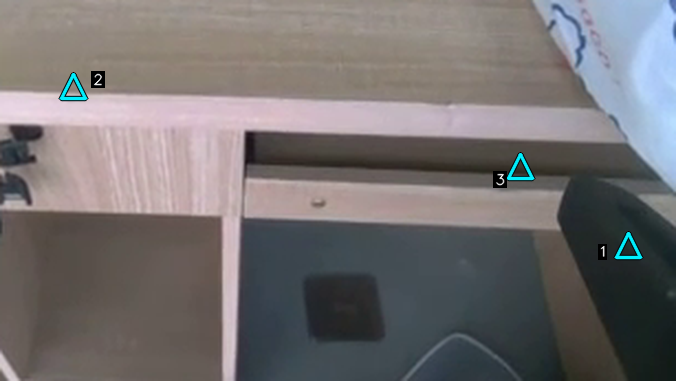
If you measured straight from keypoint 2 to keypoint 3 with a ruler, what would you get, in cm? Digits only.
32.0
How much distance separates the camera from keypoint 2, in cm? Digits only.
41.3
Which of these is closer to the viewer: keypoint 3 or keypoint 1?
keypoint 1
